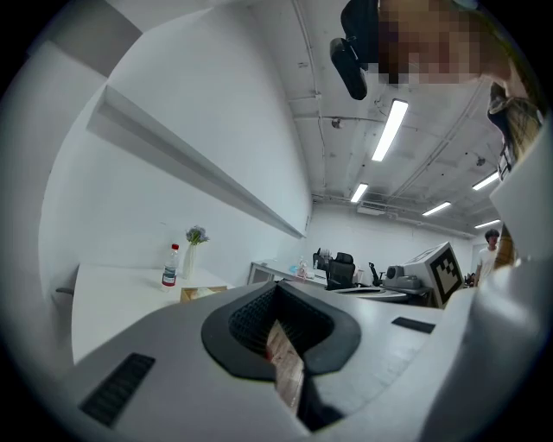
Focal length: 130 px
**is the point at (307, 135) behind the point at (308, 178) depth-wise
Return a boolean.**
False

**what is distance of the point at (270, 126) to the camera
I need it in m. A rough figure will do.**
Depth: 1.2 m.

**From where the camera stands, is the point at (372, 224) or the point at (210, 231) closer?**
That's the point at (210, 231).

